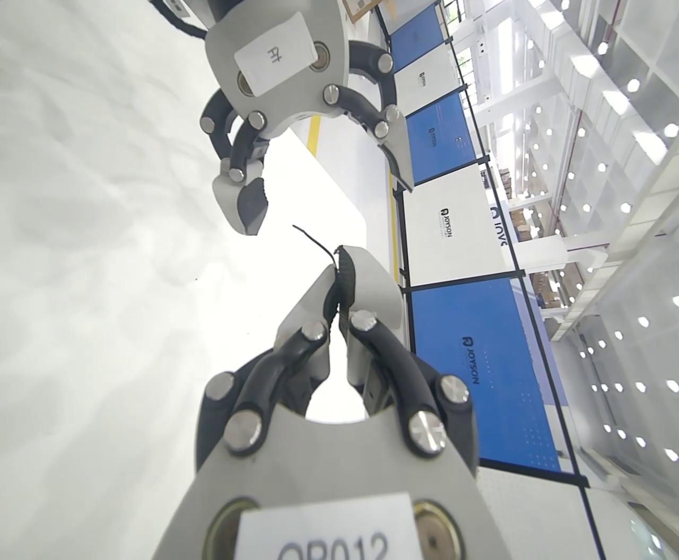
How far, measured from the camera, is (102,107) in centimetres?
21.2

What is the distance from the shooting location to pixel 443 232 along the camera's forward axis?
2.156 metres

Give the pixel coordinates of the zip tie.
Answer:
(316, 243)

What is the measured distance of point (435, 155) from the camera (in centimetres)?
253.5

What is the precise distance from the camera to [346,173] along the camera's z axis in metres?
2.006

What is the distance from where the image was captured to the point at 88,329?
184 millimetres

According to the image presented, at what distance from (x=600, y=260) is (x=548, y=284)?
1.260 metres

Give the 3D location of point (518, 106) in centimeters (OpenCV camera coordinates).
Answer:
(271.7, -260.6, 393.8)

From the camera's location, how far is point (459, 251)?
2.010 metres

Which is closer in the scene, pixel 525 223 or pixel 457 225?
pixel 457 225

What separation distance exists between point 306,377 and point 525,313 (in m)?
1.908

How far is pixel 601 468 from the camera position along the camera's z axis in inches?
160.12

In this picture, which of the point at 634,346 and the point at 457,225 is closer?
the point at 457,225

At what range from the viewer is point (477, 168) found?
223.1cm

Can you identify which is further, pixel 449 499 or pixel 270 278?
pixel 270 278

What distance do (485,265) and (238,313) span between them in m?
1.958

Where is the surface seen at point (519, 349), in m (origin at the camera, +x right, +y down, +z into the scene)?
(1.042, 0.548, 1.502)

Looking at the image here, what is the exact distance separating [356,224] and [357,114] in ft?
1.273
